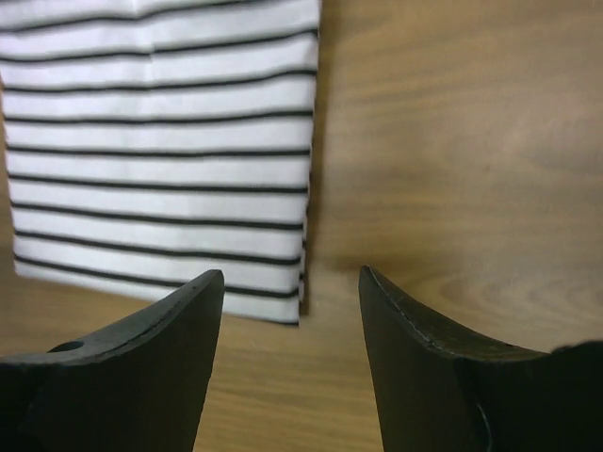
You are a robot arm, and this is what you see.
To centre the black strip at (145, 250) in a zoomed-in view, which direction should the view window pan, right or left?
left
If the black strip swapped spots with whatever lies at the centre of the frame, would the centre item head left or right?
left
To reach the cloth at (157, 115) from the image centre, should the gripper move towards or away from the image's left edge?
towards
